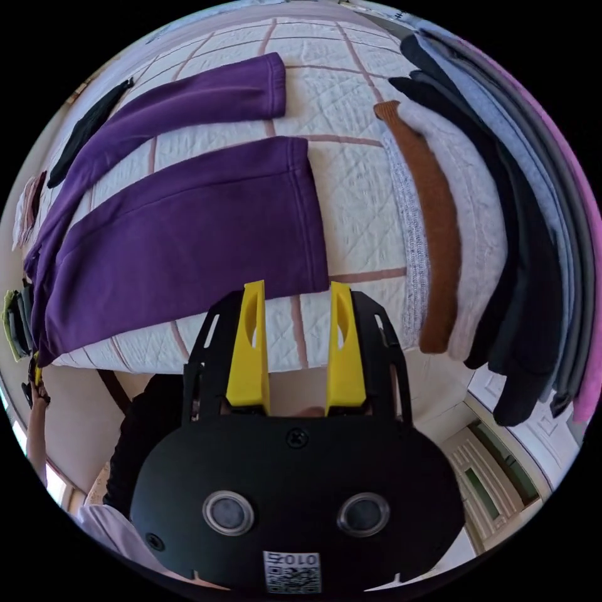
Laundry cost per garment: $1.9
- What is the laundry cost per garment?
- $1.9
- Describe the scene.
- A black gripper with yellow fingers is held over a bed with a white quilted cover marked by pinkish lines. A purple garment lies spread out on the left, and a row of clothes in brown, white, black, gray and pink is lined up on the right. Part of a person and the room show near the bottom edge.
- Next, the distance between pixel (185, 256) and the bed near (350, 189). No need to be exact.
- 26 cm.
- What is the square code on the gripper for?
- It is scanned by a camera to read stored information.
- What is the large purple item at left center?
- A garment, likely sweatpants
- Give the depth of the bed near (350, 189) relative to the camera. No need to be exact.
- 22 cm.
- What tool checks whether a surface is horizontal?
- A spirit level
